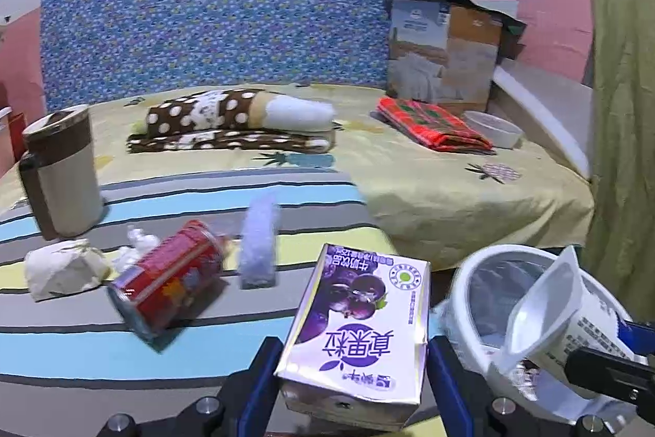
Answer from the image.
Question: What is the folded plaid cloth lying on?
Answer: The bed

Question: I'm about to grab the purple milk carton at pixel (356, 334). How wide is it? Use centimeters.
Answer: Somewhere near 5.0 cm.

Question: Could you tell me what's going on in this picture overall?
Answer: A gripper is holding a purple and white drink carton over a striped surface with a red can, crumpled white paper and a brown and white mug on it. A lined bin with a white container above it is at the right. Behind them is a bed with folded blankets and a cardboard box.

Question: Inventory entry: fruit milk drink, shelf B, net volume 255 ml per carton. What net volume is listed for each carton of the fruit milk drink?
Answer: 255 ml

